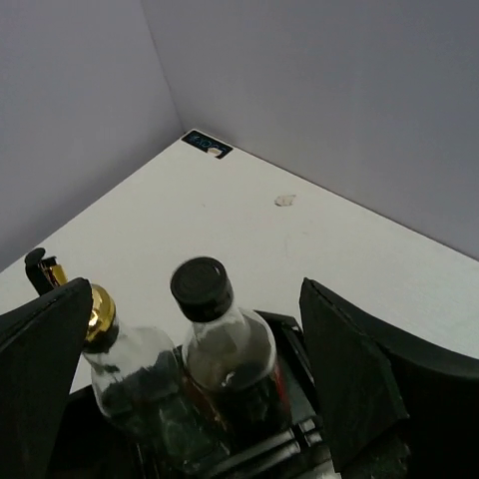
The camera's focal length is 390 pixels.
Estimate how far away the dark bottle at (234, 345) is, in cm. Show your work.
Real size ~ 6.3 cm
Edge pixels: (186, 369), (269, 328)
Size in pixels = sqrt((269 - 186)**2 + (369 - 328)**2) = 93 px
Depth = focal length * real size / size in pixels = 390 * 6.3 / 93 = 26.4 cm
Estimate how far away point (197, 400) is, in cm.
29.7
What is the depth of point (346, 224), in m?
0.521
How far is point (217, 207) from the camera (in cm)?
59.8
